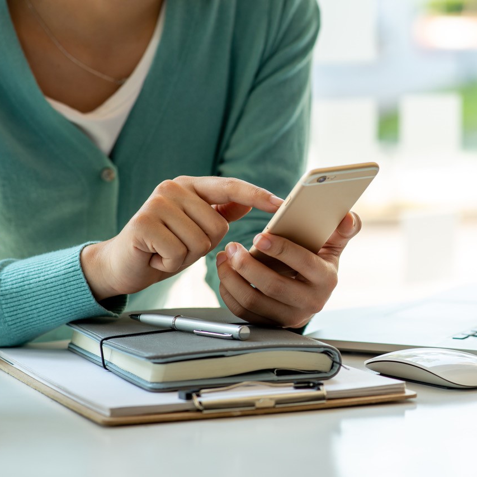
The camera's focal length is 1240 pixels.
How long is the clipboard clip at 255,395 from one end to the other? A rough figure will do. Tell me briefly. My estimate is 105 mm.
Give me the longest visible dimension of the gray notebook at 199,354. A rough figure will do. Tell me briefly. About 206 mm.
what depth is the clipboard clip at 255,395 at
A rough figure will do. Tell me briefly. The camera is 901 mm from the clipboard clip at 255,395.
